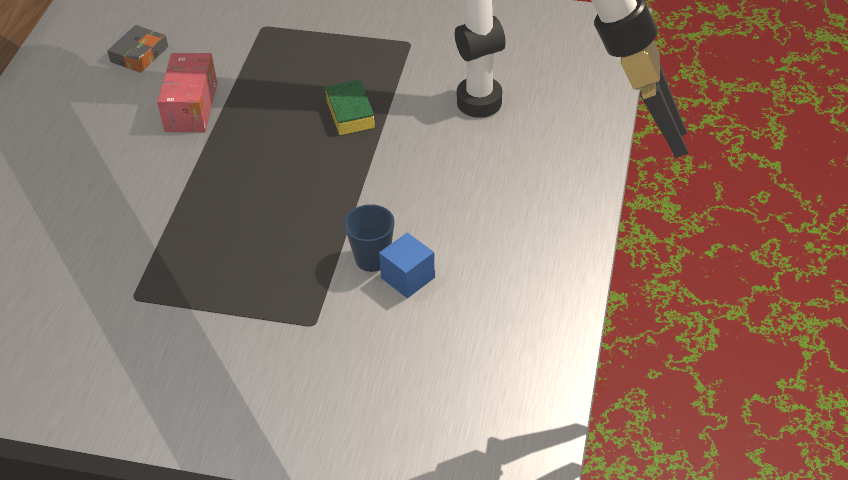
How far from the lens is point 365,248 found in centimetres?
181.6

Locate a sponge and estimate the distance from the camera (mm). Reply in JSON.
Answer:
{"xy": [349, 107], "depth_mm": 2072}

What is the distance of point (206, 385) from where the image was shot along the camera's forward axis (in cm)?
172.9

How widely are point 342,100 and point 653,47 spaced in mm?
756

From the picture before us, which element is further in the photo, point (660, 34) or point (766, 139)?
point (660, 34)

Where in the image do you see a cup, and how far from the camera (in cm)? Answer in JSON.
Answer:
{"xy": [369, 234], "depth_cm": 188.2}

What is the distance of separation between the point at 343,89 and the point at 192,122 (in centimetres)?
26.1

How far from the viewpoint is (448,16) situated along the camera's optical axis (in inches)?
90.29

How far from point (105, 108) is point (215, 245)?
0.404 m

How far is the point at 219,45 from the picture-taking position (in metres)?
2.252

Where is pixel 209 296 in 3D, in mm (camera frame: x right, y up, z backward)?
(-321, -84, -1838)

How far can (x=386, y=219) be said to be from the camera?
1.850 metres

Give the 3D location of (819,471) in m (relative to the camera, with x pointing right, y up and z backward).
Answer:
(0.752, -0.440, -2.339)

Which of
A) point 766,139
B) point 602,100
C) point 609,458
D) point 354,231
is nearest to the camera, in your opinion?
point 354,231

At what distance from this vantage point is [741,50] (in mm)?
3204

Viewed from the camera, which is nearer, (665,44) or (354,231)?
(354,231)

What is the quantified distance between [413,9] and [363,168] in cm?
43.8

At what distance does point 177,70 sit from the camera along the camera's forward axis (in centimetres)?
209.7

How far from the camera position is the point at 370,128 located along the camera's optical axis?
81.92 inches
